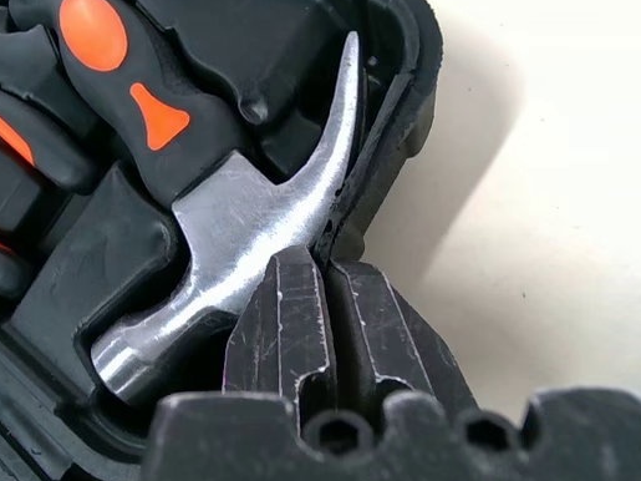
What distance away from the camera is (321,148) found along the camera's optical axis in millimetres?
111

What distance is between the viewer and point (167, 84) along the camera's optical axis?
134 millimetres

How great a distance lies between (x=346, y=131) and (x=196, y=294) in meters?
0.049

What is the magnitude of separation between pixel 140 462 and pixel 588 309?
0.105 meters

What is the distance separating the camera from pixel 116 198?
125 millimetres

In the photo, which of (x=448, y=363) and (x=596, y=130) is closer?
(x=448, y=363)

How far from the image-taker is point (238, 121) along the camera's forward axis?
0.129 m

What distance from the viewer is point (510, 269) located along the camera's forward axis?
0.119 metres

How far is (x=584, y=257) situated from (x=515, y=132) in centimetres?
3.4

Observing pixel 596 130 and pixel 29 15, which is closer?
pixel 596 130

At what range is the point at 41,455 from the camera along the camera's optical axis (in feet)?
0.362

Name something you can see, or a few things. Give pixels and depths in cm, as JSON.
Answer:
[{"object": "hammer", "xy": [229, 232], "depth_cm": 11.2}]

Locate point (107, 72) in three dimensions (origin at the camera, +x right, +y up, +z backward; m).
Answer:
(-0.061, 0.048, -0.139)

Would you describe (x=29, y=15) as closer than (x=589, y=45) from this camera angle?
No

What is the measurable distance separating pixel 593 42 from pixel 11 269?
0.164 metres

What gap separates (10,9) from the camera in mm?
161

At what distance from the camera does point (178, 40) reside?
0.461ft

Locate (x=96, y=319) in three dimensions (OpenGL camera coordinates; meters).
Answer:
(-0.056, -0.020, -0.119)
